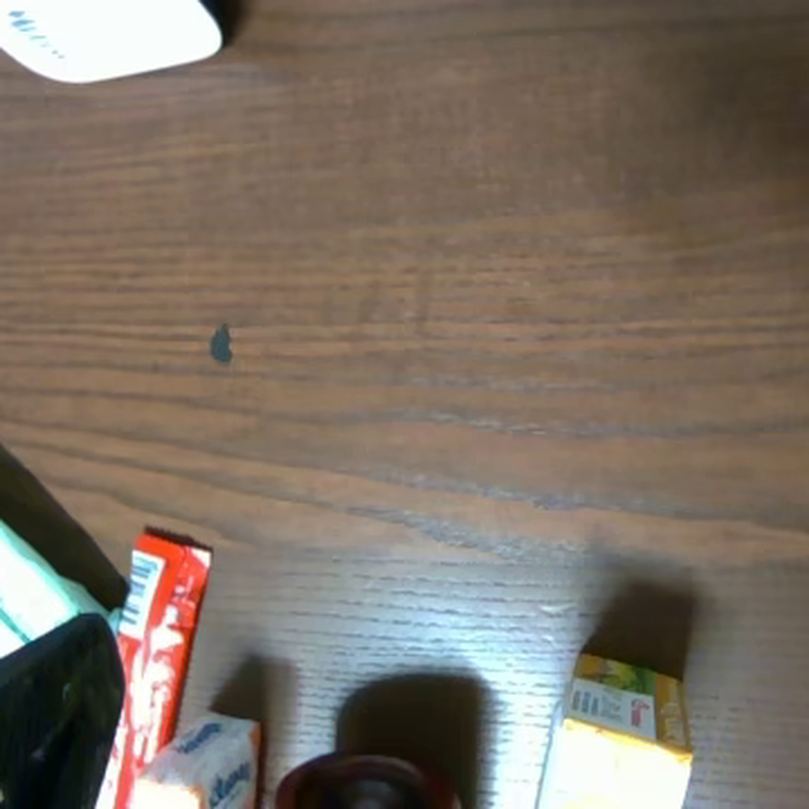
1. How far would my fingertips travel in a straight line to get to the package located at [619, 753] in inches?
~5 in.
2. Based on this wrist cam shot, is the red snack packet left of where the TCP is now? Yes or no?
Yes.
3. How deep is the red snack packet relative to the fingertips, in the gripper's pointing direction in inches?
~7 in.
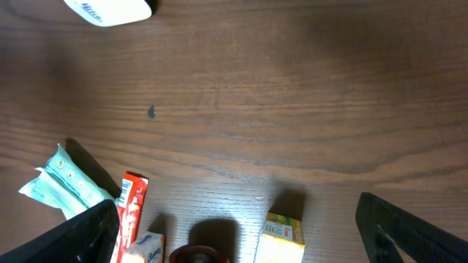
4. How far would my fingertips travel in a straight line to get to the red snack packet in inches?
~9 in.
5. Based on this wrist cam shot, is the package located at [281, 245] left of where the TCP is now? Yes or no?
No.
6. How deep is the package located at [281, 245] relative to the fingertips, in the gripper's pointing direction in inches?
~3 in.
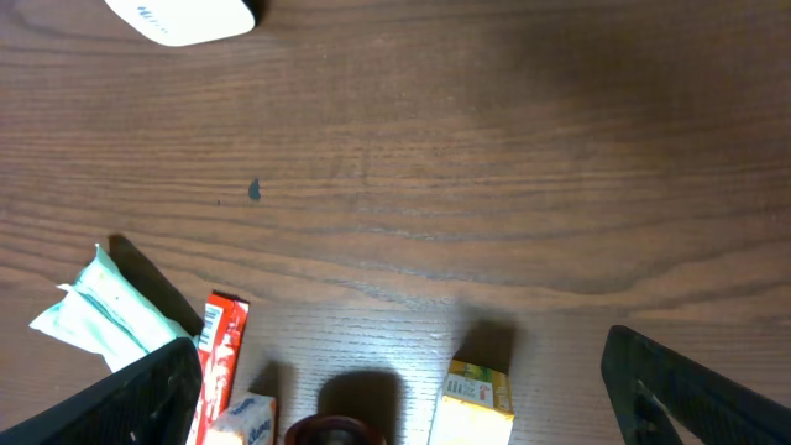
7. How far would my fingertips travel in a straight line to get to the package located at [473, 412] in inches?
~5 in.
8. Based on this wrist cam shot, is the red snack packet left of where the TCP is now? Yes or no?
Yes.
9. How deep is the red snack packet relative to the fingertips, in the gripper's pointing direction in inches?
~7 in.
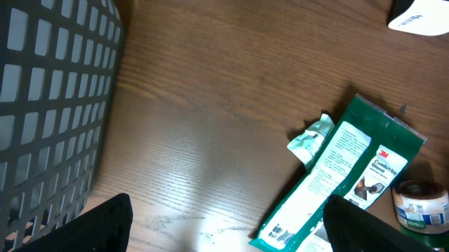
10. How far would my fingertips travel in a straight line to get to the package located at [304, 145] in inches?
~11 in.
